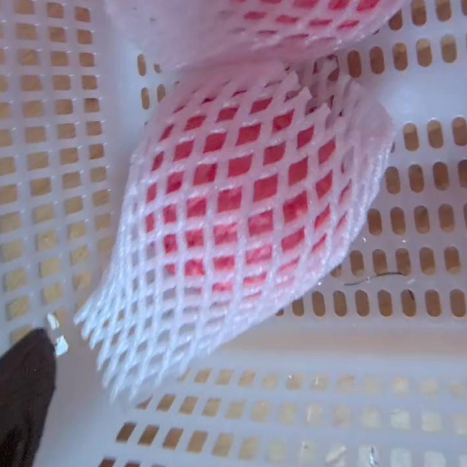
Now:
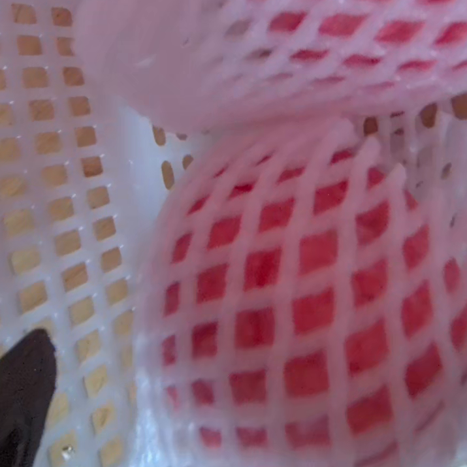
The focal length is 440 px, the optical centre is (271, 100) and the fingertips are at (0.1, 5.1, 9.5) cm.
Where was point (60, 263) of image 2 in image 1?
[59, 143]
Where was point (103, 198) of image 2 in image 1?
[95, 107]
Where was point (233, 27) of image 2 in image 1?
out of view
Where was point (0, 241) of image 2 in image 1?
[21, 118]
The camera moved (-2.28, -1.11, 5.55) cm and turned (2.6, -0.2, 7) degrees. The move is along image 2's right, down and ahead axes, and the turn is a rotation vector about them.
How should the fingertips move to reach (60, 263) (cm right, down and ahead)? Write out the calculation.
Same point in image 1: (59, 143)
Lens distortion: small, but non-square pixels can throw off triangulation
Depth by eye: about 14.2 cm
Right of the camera: about -6.8 cm
Down from the camera: about 4.9 cm
Offset = (right, down, depth) - fingertips = (-6.8, 4.9, 14.2) - (0.1, 5.1, 9.5) = (-6.9, -0.2, 4.7) cm
Between the fingers? no
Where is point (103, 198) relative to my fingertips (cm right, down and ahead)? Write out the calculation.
Same point in image 1: (95, 107)
Lens distortion: small, but non-square pixels can throw off triangulation
Depth by eye: about 16.1 cm
Right of the camera: about -6.1 cm
Down from the camera: about 3.4 cm
Offset = (right, down, depth) - fingertips = (-6.1, 3.4, 16.1) - (0.1, 5.1, 9.5) = (-6.2, -1.7, 6.6) cm
Between the fingers? no
